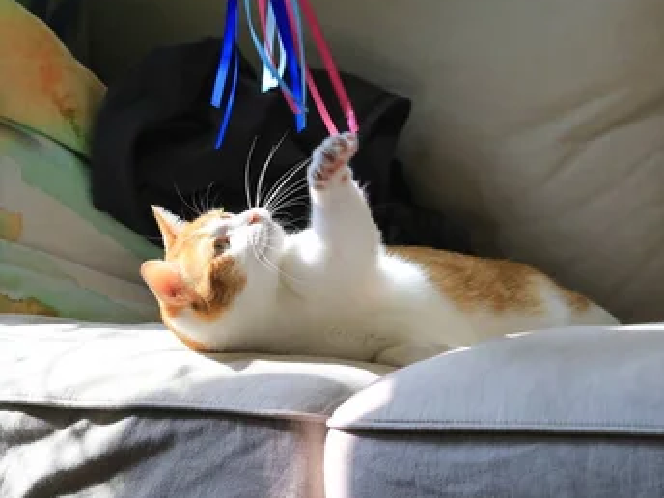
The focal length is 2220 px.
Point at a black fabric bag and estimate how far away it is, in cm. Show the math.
Pixel: (205, 174)
Edges: (97, 124), (464, 232)
Span in the image = √((464 − 97)² + (232 − 124)²) = 383 px
Physical span ≈ 34.9 cm
Depth = focal length × physical span ÷ span in the image = 2220 × 34.9 ÷ 383 = 202.3 cm
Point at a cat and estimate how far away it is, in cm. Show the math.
Pixel: (342, 284)
Edges: (141, 265), (616, 323)
Span in the image = √((616 − 141)² + (323 − 265)²) = 479 px
Physical span ≈ 39.5 cm
Depth = focal length × physical span ÷ span in the image = 2220 × 39.5 ÷ 479 = 183.1 cm
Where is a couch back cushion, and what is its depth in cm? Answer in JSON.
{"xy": [485, 39], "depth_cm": 206.3}
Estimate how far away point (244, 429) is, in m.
1.614
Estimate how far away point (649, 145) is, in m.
2.032
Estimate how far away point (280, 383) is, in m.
1.651
